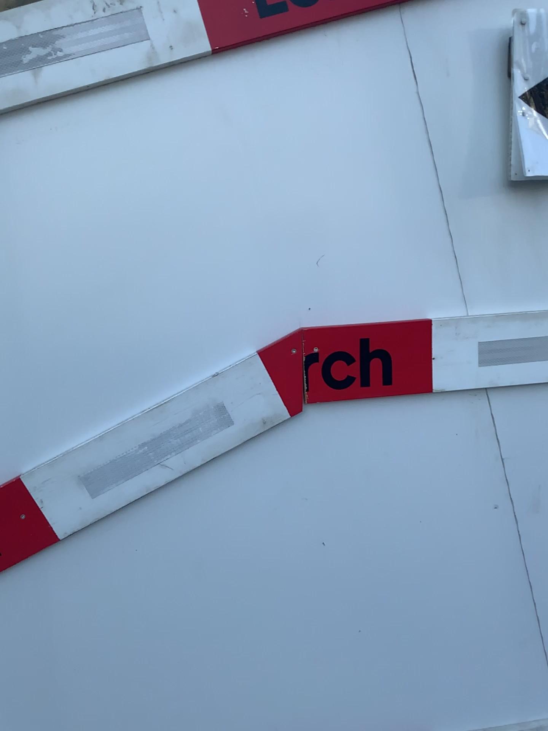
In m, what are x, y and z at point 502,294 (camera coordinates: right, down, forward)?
(0.46, -0.13, 1.21)

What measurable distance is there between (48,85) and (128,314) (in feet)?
1.34

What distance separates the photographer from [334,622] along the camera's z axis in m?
1.28

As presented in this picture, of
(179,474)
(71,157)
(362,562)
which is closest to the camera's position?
(71,157)

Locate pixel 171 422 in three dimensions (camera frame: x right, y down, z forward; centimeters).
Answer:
(-19, 12, 115)

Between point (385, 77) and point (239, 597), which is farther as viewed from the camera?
point (239, 597)

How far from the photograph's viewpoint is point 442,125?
114cm

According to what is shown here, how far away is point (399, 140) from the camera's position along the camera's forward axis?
114 centimetres

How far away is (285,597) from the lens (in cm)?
126

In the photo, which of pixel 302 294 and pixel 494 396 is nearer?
pixel 302 294

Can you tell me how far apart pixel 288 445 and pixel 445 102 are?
0.72 meters

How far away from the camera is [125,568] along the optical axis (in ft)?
3.92

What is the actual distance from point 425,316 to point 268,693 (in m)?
0.86

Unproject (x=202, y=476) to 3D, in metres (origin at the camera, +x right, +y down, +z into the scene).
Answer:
(-0.14, 0.23, 1.19)

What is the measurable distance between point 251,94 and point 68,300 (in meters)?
0.50

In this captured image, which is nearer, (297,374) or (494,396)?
(297,374)

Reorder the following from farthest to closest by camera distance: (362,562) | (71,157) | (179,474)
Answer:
1. (362,562)
2. (179,474)
3. (71,157)

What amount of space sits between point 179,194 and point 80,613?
84 cm

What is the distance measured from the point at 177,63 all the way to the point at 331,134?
0.30 metres

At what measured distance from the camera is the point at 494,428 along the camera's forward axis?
1.26 meters

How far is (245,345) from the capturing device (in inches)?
45.8

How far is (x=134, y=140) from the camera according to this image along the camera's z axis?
1081 millimetres

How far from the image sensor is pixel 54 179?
1.08 m
